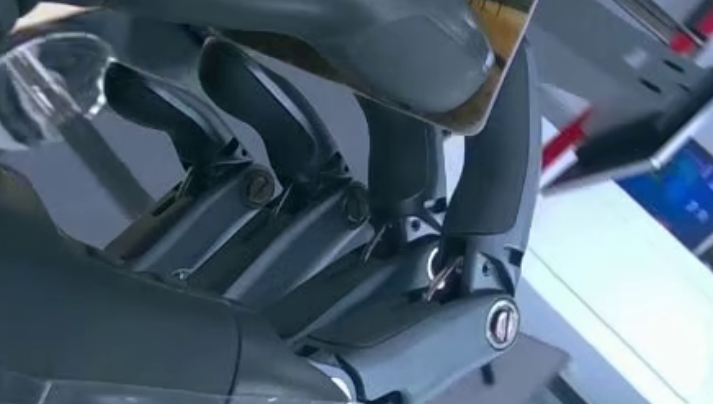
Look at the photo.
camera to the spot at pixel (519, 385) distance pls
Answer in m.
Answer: 1.505 m.
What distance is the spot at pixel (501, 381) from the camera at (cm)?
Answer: 152.7 cm.
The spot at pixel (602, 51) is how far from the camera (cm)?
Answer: 135.3 cm.
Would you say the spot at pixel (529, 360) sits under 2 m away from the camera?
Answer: Yes.
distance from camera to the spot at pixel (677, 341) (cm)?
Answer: 325.6 cm.
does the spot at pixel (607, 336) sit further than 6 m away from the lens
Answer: No.
